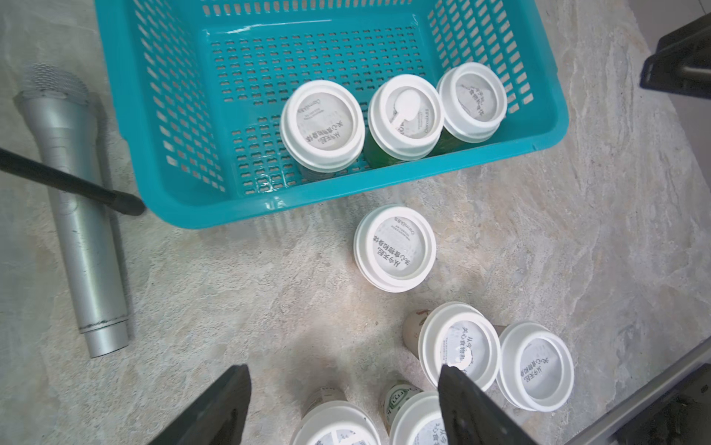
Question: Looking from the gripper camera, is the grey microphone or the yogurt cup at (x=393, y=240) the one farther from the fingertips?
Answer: the grey microphone

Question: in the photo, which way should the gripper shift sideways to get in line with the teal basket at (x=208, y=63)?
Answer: left

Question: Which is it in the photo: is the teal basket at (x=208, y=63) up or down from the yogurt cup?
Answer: up

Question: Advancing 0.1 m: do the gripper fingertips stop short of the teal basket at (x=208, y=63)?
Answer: yes

